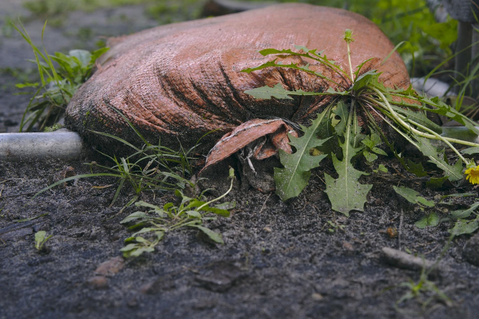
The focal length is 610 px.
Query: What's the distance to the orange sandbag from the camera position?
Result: About 29.1 inches.
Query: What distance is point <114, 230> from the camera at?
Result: Around 26.2 inches.
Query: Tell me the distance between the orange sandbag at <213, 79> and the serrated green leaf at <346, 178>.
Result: The distance is about 7.9 inches.
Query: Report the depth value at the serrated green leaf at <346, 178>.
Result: The depth is 27.7 inches.
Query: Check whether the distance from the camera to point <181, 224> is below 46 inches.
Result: yes
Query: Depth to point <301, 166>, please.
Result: It's about 27.6 inches away.
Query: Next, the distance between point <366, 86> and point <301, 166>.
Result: ~5.2 inches
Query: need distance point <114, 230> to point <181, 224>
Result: Best guess: 3.0 inches.
